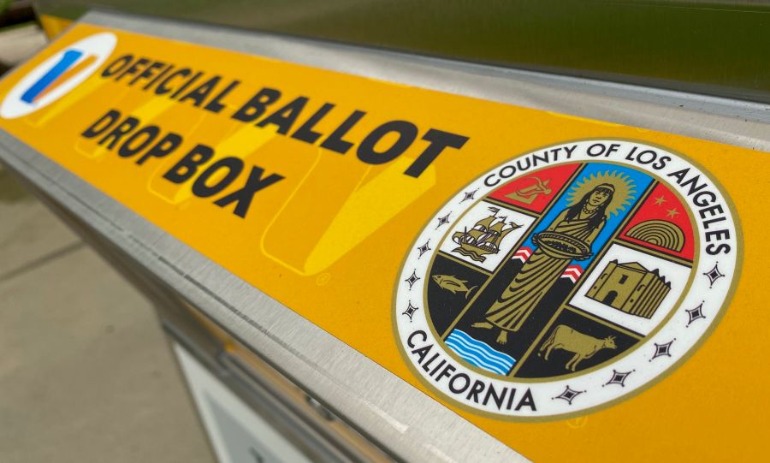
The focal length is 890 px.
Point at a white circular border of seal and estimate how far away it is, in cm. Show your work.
Location: (598, 377)
Opposite edges: (403, 352), (739, 262)
Size in the image = √((739 − 403)² + (352 − 262)²) = 348 px
Real size ≈ 13.5 cm
Distance = focal length × real size / size in the image = 890 × 13.5 / 348 = 34.5 cm
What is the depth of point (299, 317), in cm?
41.4
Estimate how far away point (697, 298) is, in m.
0.346
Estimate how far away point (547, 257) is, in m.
0.386
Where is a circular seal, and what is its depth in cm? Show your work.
Location: (568, 278)
Opposite edges: (401, 347), (732, 211)
Size in the image = √((732 − 401)² + (347 − 211)²) = 358 px
Real size ≈ 15.0 cm
Distance = focal length × real size / size in the image = 890 × 15.0 / 358 = 37.3 cm
